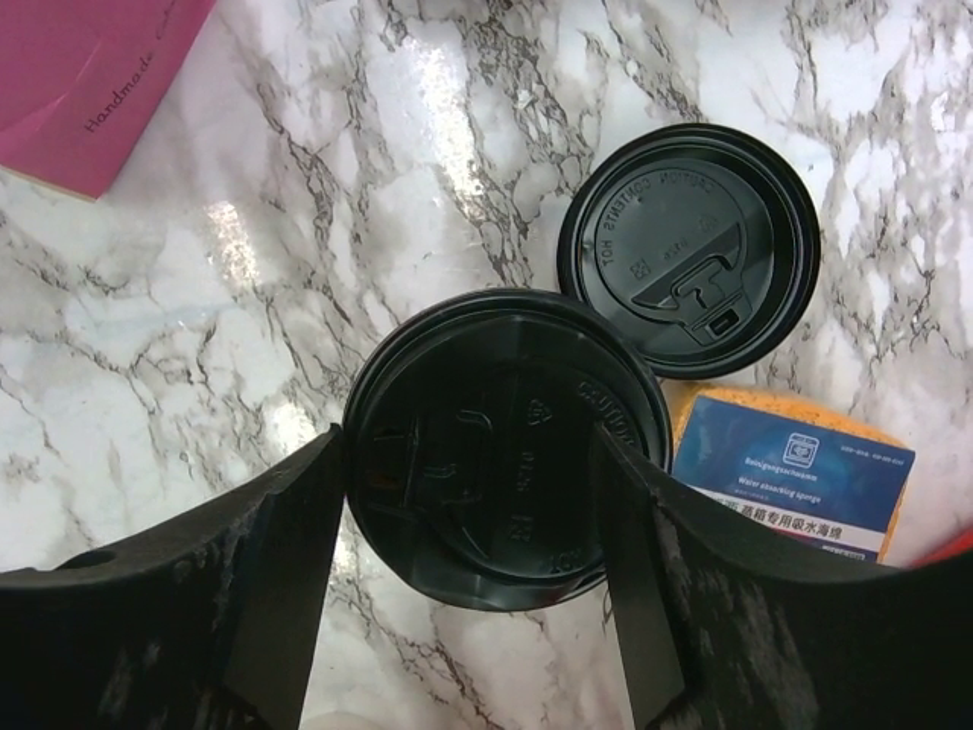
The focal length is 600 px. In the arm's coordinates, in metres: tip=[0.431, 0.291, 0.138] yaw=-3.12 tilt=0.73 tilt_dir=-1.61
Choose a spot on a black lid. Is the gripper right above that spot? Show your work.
Black lid: pixel (690, 242)
Where the gripper would land: (466, 445)
Error right in the picture ≈ 0.088 m
Error up in the picture ≈ 0.055 m
Picture right, in the arm's axes = (cos(yaw), sin(yaw)) = (cos(-3.12), sin(-3.12)) = (-1.000, -0.022)
Picture up, in the arm's axes = (-sin(yaw), cos(yaw)) = (0.022, -1.000)
Move = error right × picture right + error up × picture up = 0.088 × (-1.000, -0.022) + 0.055 × (0.022, -1.000) = (-0.087, -0.057) m
Goal = tip + move = (0.431, 0.291) + (-0.087, -0.057) = (0.344, 0.234) m
Distance to move = √((-0.087)² + (-0.057)²) = 0.104 m
Lined up (within 0.02 m)? 0.104 ≥ 0.02, so no
